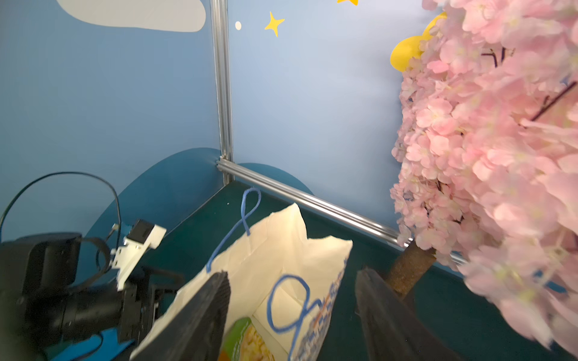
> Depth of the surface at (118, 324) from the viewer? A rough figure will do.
around 11 inches
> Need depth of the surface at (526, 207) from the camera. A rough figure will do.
around 6 inches
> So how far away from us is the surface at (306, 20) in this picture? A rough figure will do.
around 20 inches
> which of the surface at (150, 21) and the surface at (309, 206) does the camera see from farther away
the surface at (309, 206)
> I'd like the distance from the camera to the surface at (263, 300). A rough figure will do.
around 18 inches
